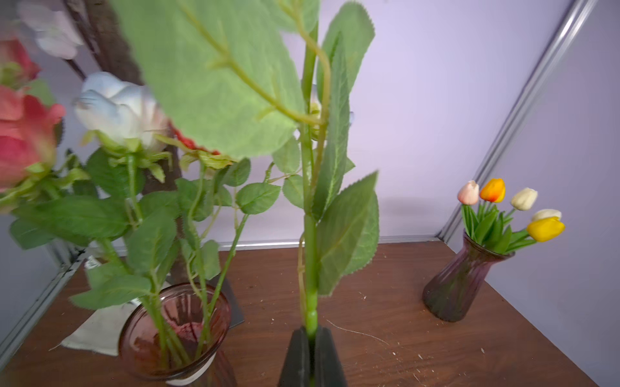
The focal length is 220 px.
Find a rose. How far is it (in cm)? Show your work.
Position in the image: (119, 110)
Opposite edges: (113, 141), (134, 84)
Size in the image = √((134 − 113)² + (141 − 84)²) = 61 px
True size ≈ 4.6 cm
Distance from the camera = focal length × true size / size in the image = 220 × 4.6 / 61 = 16.6 cm
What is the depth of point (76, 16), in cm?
19.1
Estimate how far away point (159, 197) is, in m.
0.21
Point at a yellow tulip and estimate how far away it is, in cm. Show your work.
Position in the image: (494, 191)
Opposite edges: (491, 201), (494, 178)
Size in the image = √((494 − 491)² + (201 − 178)²) = 23 px
True size ≈ 4.6 cm
Distance from the camera = focal length × true size / size in the image = 220 × 4.6 / 23 = 44.0 cm
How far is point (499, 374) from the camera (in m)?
0.47
